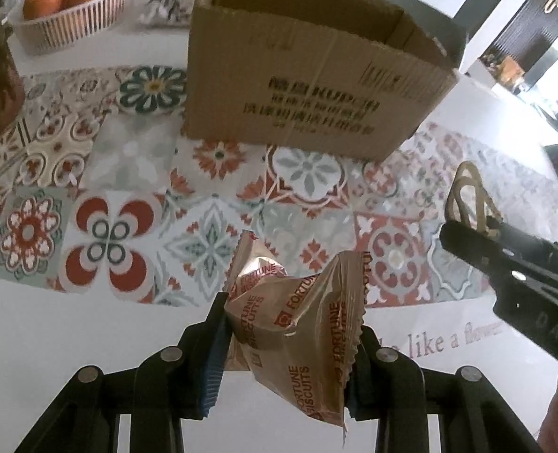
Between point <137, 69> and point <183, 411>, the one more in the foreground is point <183, 411>.
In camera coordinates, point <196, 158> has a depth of twenty-seven centimetres.
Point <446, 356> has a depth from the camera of twenty-five centimetres.
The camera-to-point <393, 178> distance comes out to thirty-three centimetres.
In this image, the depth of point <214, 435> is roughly eighteen centimetres.
